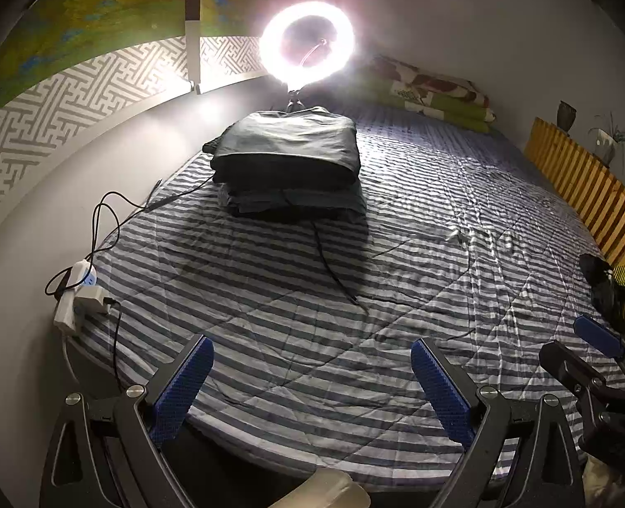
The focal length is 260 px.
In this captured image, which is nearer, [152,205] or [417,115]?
[152,205]

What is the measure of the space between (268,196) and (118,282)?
0.330m

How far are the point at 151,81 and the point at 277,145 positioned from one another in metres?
0.355

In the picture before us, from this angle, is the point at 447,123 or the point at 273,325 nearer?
the point at 273,325

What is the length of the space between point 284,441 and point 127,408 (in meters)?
0.240

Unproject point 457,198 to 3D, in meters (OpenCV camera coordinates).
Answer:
(0.388, -0.150, 0.597)

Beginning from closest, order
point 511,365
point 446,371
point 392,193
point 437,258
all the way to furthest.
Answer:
point 446,371
point 511,365
point 437,258
point 392,193

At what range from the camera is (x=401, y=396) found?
0.270 metres

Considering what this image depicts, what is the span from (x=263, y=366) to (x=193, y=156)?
67.1cm

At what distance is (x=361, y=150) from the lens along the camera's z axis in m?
0.772

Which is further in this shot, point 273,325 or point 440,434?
point 273,325

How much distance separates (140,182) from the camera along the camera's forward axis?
52.5 cm

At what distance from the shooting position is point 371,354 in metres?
0.314

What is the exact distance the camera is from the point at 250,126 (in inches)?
21.31

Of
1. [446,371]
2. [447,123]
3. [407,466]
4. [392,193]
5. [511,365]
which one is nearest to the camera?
[446,371]

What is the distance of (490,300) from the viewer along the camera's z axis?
37.2cm

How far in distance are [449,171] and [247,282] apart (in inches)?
27.92

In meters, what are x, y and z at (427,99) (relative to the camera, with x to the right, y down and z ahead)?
(0.717, -0.976, 1.270)

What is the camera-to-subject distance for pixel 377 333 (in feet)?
1.098

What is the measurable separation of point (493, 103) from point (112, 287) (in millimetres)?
2223

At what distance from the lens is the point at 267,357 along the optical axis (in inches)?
12.07

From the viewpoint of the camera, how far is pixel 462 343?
0.319m

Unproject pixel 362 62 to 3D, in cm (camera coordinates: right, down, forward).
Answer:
(33.6, -129.8, 134.6)
